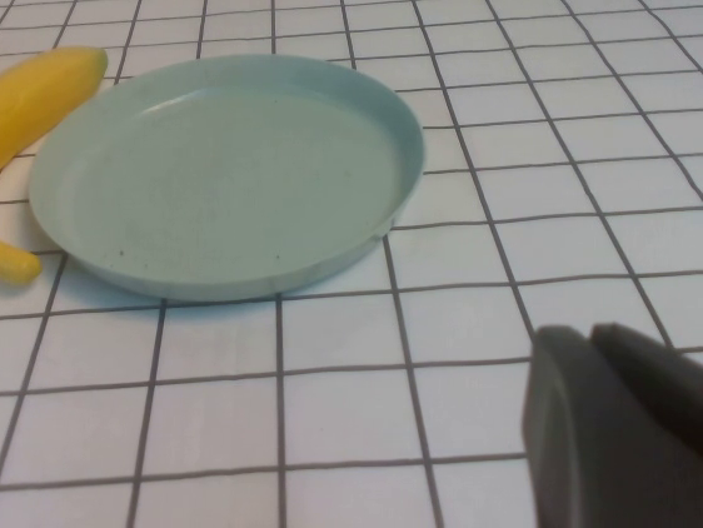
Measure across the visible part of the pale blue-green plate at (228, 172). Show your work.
Real span: about 18.1 cm
Opposite edges: (30, 198), (423, 159)
Span in the image = sqrt((423 - 30)^2 + (198 - 159)^2) = 395 px
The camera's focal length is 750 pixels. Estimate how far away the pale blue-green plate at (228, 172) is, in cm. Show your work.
Distance from the camera = focal length * real span / span in the image = 750 * 18.1 / 395 = 34.4 cm
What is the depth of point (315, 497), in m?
0.244
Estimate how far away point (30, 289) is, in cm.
31.7
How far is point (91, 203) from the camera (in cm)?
35.7
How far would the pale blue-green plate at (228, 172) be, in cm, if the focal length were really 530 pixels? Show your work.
Distance from the camera = focal length * real span / span in the image = 530 * 18.1 / 395 = 24.3 cm
